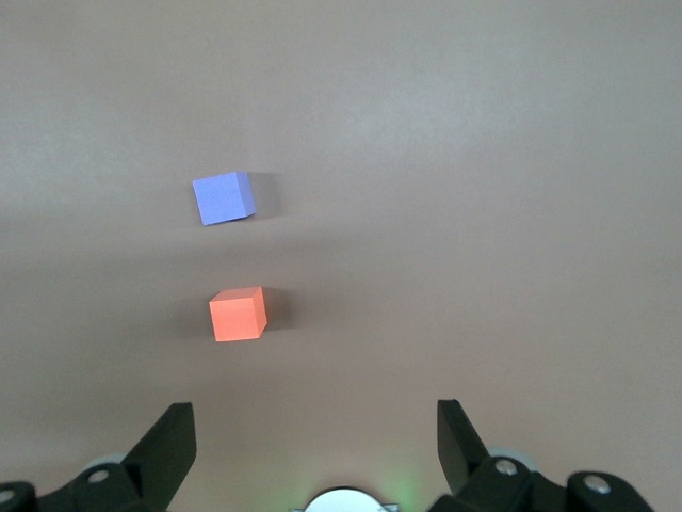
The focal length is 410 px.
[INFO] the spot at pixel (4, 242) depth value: 61.8 centimetres
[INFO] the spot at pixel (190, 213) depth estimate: 60.6 centimetres
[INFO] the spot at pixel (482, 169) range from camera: 58.7 centimetres
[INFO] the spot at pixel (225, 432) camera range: 68.5 centimetres
